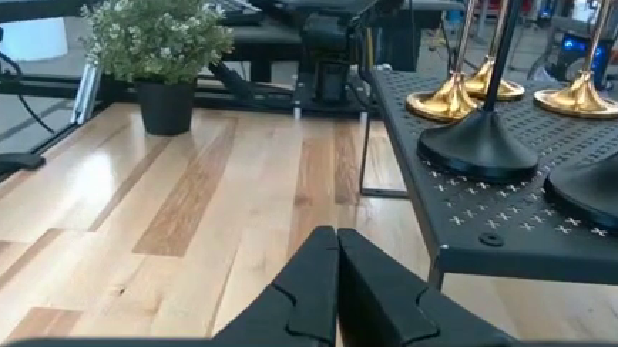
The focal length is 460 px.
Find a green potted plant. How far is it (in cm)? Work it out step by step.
Pixel: (157, 39)
Edge pixels: (119, 81), (211, 7)
Apparent span = √((211 - 119)² + (81 - 7)²) = 118 px
Actual span ≈ 14.9 cm
Distance from the camera = focal length · actual span / apparent span = 460 · 14.9 / 118 = 58.1 cm
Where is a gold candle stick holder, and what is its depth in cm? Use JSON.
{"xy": [444, 105], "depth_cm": 34.7}
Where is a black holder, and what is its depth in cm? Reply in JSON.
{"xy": [615, 192], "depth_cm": 21.6}
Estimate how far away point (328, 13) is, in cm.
70.7
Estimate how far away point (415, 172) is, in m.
0.258
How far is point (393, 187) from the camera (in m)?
0.547
